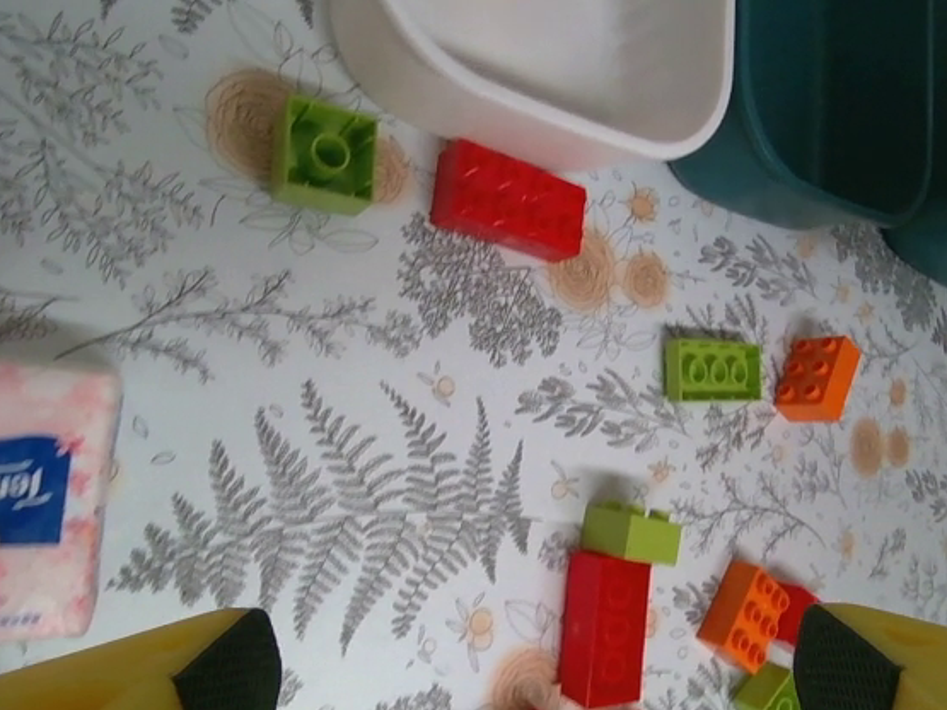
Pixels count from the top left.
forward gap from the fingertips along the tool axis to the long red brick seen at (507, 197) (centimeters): 20.8
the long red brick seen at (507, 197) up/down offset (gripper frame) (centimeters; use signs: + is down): -2.6
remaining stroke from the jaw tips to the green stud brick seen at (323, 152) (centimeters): 17.7
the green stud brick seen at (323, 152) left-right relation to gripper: left
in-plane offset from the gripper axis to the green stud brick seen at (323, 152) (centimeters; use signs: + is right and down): [-7.3, -4.6]
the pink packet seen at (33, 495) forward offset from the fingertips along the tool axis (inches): 3.0
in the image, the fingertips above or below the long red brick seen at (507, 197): below
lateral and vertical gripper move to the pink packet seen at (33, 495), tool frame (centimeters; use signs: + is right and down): [-13.2, 2.9]
